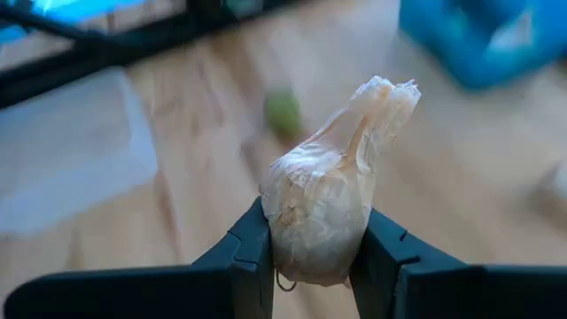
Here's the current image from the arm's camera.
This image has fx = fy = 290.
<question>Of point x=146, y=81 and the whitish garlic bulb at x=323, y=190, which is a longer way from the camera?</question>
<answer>Point x=146, y=81 lies farther out.</answer>
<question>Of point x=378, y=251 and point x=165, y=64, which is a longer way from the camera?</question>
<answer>Point x=165, y=64 lies farther out.</answer>
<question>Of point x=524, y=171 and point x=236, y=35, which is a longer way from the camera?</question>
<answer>Point x=236, y=35 lies farther out.</answer>
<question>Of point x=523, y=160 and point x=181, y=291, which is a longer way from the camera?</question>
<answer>Point x=523, y=160 lies farther out.</answer>
